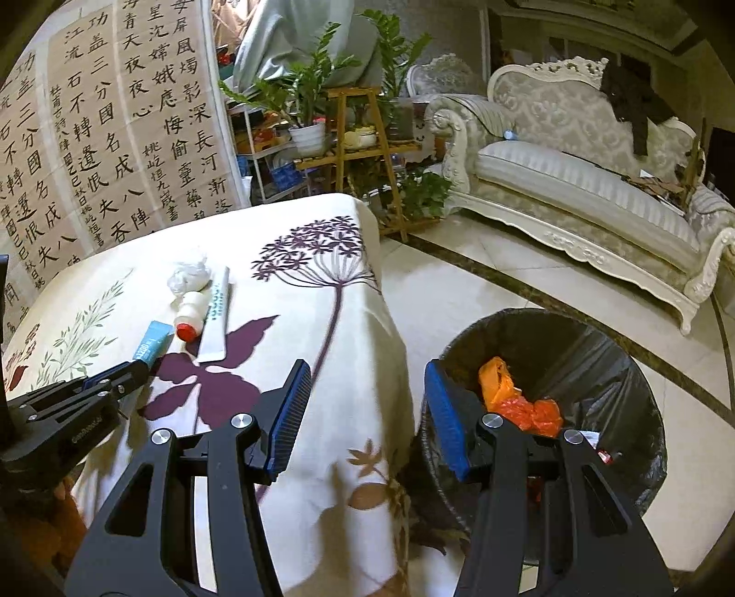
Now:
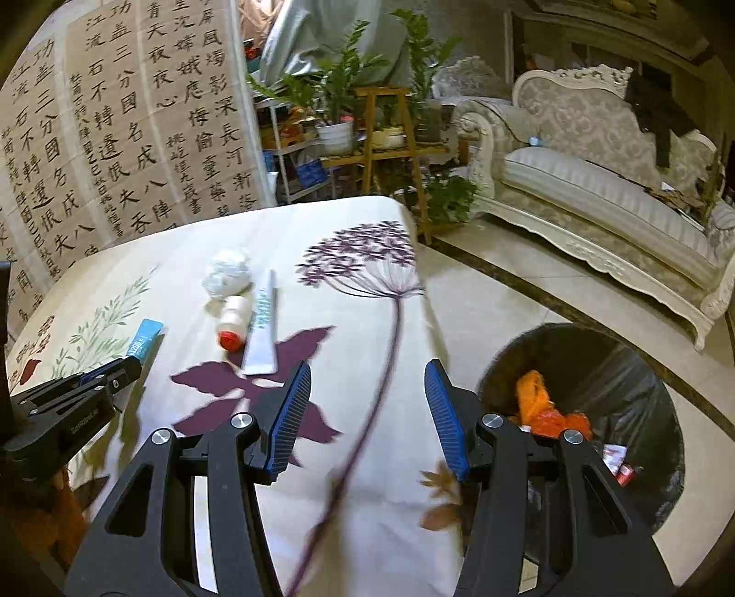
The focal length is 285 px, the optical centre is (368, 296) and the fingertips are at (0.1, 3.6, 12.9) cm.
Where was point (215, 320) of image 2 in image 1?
[175, 315]
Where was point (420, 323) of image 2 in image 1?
[358, 309]
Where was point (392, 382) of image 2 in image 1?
[326, 364]
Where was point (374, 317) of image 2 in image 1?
[316, 305]
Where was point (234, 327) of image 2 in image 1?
[190, 320]
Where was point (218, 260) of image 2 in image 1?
[179, 260]
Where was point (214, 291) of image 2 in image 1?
[177, 289]
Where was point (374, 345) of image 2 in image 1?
[313, 331]
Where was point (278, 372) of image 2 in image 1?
[227, 358]
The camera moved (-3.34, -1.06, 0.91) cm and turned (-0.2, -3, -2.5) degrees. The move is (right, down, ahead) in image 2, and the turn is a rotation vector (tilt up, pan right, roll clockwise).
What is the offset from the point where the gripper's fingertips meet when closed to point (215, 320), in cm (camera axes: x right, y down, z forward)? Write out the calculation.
In image 1: (175, 315)
Lens distortion: too large to triangulate
Depth by eye ≈ 22.2 cm
Right of the camera ≈ -13.4 cm
Down from the camera ≈ 2.1 cm
From the fingertips = (right, down, depth) - fingertips = (-13.4, 2.1, 22.2) - (0.1, 3.6, 12.9) = (-13.5, -1.5, 9.3) cm
Would closing now pinch that exact spot? no
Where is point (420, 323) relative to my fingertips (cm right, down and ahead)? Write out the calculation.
In image 1: (358, 309)
Lens distortion: small
Without the rotation = (358, 309) rotated by (0.2, 3, 2.5) degrees = (372, 308)
Disparity in x = 372 - 420 = -48 px
Pixels from centre = 372 - 368 = 4 px
Depth = (focal length * move right - pixels from centre * move ahead) / disparity = (285 * (-3.34) - 4 * 0.91) / (-48) = (-951.9 - 3.64) / (-48) = -955.54 / (-48) = 19.9 cm
Right of the camera = (x - centre x) * depth / focal length = (420 - 368) * 19.9 / 285 = 3.6 cm
Down from the camera = (y - centre y) * depth / focal length = (323 - 296) * 19.9 / 285 = 1.9 cm
From the fingertips = (right, down, depth) - fingertips = (3.6, 1.9, 19.9) - (0.1, 3.6, 12.9) = (3.5, -1.7, 7.0) cm
Would closing now pinch that exact spot? no
